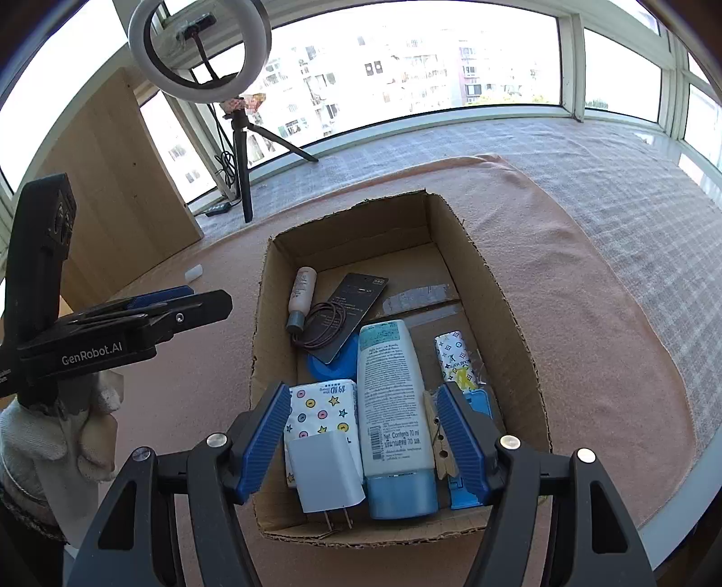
As the crow flies, the patterned tube located at (453, 357) to the white lotion tube located at (390, 397) is 0.06m.
Ranking the small pale bottle located at (301, 295) and the point at (469, 496) by depth, the farther comes out as the small pale bottle located at (301, 295).
The camera is separated from the point at (407, 141) by 0.47m.
Of the white charger plug located at (325, 469) and the dark card located at (356, 302), the shallower in depth is the white charger plug.
The distance of the dark card located at (356, 302) from the point at (260, 502) is about 0.18m.
